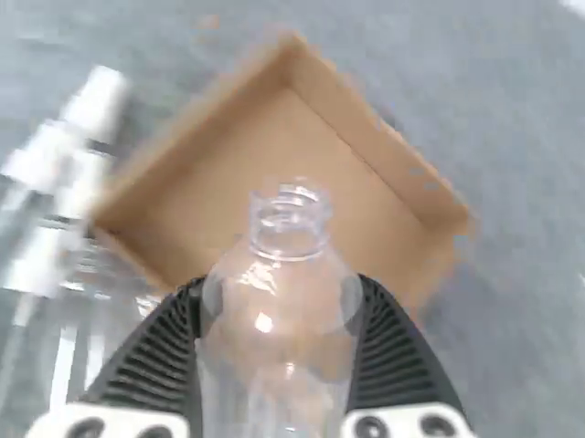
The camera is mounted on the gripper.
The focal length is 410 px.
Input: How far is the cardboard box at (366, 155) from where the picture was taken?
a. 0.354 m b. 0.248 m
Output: a
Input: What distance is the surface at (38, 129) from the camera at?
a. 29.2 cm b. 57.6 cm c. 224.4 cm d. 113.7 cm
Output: a
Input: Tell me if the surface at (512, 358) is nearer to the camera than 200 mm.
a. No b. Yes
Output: a
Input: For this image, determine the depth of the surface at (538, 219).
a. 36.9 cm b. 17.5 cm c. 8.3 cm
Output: a
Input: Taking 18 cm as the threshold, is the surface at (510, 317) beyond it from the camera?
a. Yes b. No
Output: a
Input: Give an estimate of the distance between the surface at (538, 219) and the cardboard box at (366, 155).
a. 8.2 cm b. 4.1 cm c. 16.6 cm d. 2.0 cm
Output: c
